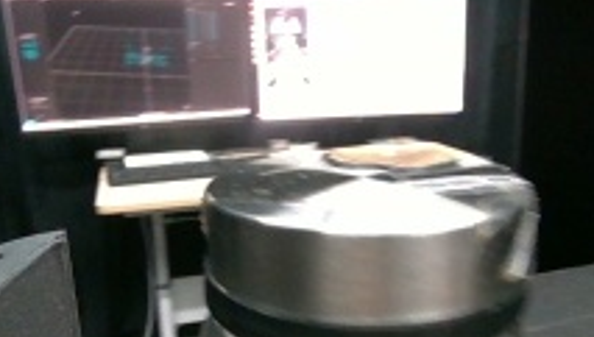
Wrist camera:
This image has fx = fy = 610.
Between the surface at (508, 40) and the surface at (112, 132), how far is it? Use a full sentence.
The straight-line distance between the surface at (112, 132) and the surface at (508, 40) is 1.44 m.
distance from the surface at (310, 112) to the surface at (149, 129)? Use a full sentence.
The distance of the surface at (310, 112) from the surface at (149, 129) is about 0.53 m.
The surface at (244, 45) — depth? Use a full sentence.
The distance from the camera to the surface at (244, 45) comes out to 2.00 m.
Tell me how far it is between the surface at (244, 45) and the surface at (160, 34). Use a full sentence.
Measured in 3D, the distance from the surface at (244, 45) to the surface at (160, 34) is 0.27 m.
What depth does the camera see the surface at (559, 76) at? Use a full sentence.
The surface at (559, 76) is at a depth of 1.18 m.
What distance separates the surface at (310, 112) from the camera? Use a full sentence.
The surface at (310, 112) sits 2.00 m from the camera.
